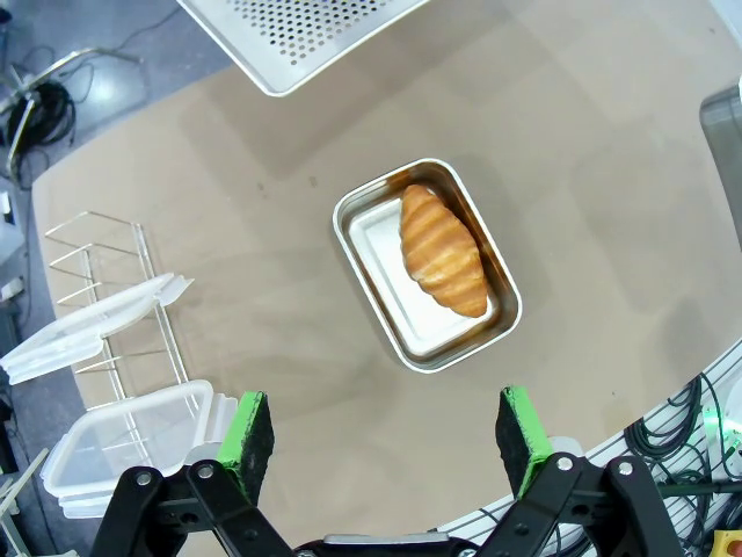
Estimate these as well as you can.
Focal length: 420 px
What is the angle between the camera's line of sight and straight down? 4°
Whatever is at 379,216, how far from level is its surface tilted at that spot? 4°
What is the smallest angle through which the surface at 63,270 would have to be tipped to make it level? 0°
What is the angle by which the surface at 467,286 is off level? 23°
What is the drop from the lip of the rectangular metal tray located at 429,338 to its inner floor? 0.054 m
